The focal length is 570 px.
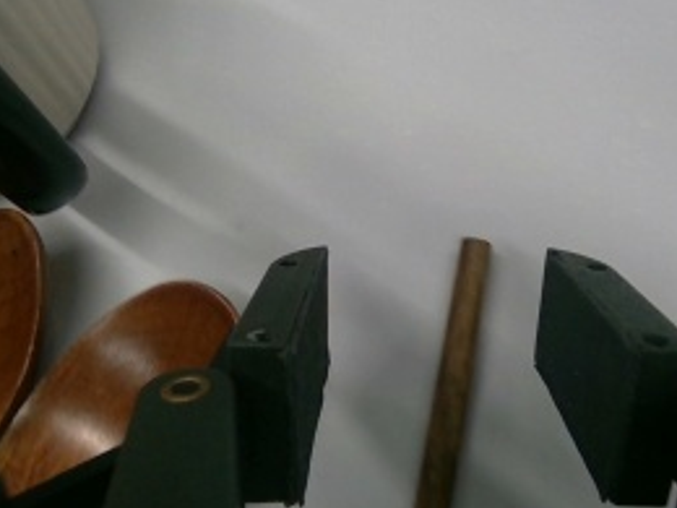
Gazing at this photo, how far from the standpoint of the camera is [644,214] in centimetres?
12.7

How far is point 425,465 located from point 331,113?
0.292ft

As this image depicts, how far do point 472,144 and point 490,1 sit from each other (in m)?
0.050

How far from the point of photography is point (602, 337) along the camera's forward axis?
72 millimetres

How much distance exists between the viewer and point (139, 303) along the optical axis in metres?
0.114

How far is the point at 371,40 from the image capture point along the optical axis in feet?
0.517

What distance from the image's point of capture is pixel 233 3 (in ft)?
0.554

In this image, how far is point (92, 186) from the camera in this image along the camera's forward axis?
0.147 metres

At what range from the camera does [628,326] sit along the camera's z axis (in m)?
0.068

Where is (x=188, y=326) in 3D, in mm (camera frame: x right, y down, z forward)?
(-29, 14, 113)

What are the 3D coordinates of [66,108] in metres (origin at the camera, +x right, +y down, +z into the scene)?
(-0.067, -0.036, 0.145)

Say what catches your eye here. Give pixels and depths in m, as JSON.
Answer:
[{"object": "thin wooden chopstick", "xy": [451, 379], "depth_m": 0.114}]

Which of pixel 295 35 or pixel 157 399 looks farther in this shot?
pixel 295 35

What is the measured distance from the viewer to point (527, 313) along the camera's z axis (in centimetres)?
12.0

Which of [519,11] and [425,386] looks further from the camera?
[519,11]

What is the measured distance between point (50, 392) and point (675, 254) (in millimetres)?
135

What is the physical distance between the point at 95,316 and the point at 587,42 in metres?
0.143

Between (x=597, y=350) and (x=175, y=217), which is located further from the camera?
(x=175, y=217)
